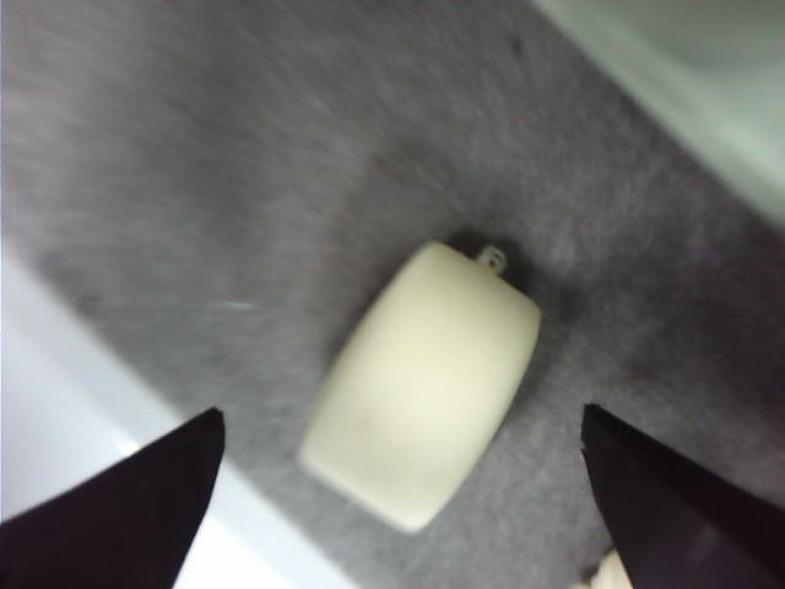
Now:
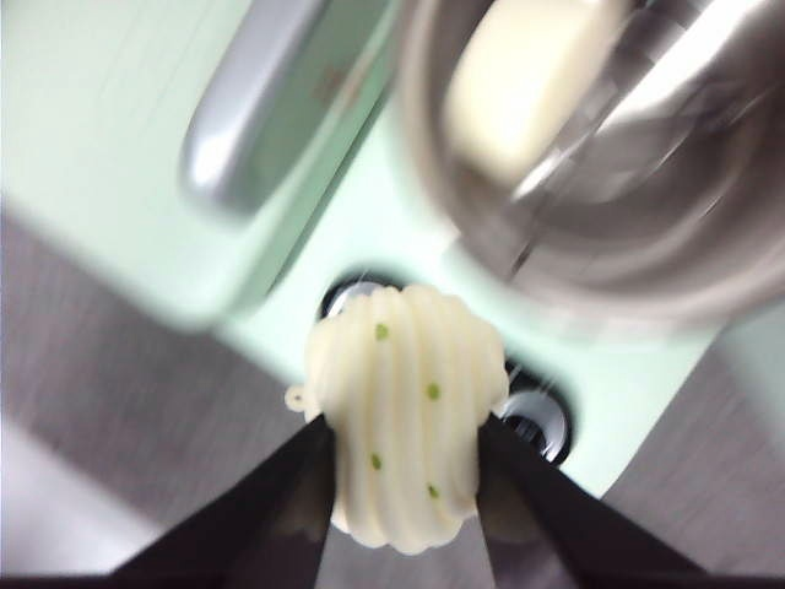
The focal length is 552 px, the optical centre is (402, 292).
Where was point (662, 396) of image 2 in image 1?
out of view
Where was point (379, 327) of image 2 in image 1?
moved
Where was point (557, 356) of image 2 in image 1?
out of view
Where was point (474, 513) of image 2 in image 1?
moved
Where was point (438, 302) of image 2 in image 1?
moved
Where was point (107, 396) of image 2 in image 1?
[194, 242]
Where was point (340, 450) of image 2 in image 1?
moved
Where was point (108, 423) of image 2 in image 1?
[190, 298]
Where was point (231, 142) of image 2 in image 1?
out of view
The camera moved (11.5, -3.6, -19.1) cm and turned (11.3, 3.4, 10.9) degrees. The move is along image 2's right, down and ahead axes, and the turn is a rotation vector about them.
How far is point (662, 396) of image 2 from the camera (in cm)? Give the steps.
Same point in image 1: out of view, so can't triangulate
Depth ≈ 24.5 cm
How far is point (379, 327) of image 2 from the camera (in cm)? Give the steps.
Same point in image 1: it moved, so can't triangulate
Depth ≈ 11.5 cm
